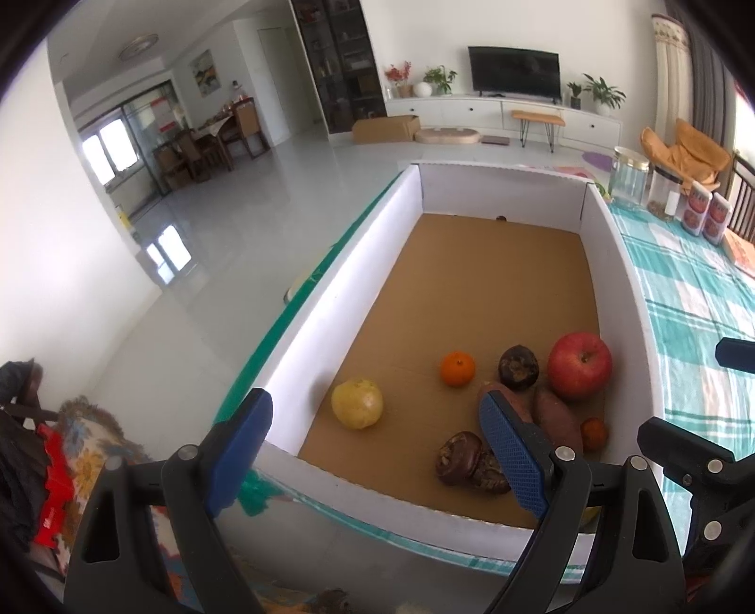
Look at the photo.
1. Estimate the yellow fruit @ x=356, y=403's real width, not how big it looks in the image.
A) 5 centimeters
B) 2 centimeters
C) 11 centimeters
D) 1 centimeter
A) 5 centimeters
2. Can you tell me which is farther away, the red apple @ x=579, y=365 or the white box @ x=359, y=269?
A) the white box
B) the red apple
A) the white box
